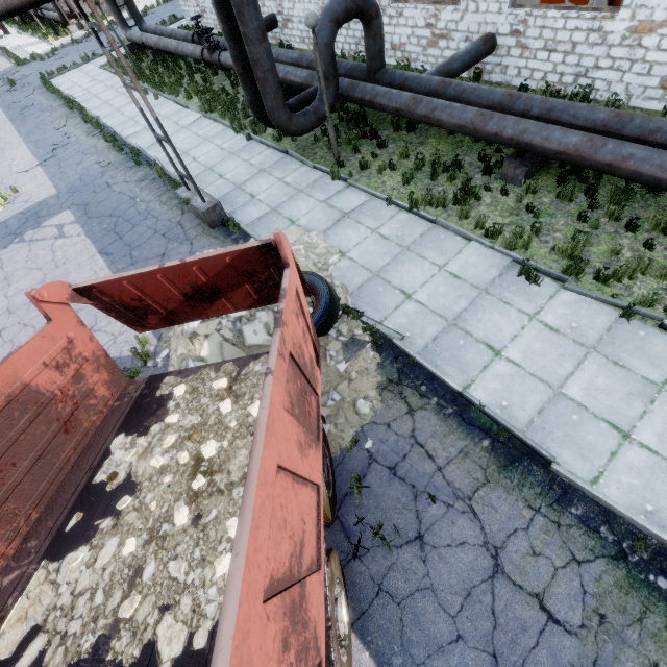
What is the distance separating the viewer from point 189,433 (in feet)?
12.9

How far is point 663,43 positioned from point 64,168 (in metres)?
19.9

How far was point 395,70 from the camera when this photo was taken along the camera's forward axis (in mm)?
9930

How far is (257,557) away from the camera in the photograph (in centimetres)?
151

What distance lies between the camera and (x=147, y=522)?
311 centimetres

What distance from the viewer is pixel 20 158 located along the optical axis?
50.6ft

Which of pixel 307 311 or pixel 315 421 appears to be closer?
pixel 315 421

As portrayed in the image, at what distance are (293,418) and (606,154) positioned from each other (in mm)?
7781

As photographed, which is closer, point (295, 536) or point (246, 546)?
point (246, 546)

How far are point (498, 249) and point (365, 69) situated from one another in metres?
7.92

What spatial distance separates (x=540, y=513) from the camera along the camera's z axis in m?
4.43

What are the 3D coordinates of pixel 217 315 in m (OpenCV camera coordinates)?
(-1.92, -0.30, 5.50)

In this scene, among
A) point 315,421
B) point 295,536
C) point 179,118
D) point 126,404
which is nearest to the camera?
point 295,536

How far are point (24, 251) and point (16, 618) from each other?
39.2 ft

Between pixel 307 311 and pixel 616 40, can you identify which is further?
pixel 616 40

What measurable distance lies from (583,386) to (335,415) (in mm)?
3934

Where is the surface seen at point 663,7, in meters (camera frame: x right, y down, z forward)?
(7.42, -7.33, 7.50)

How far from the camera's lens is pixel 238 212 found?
9578mm

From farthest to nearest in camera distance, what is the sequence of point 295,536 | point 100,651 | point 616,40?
point 616,40
point 100,651
point 295,536

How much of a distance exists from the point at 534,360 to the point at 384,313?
2.73m

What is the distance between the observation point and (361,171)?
963 centimetres

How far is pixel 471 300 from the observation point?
648 cm

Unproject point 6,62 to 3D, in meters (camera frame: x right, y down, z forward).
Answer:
(-28.78, -23.91, 29.38)
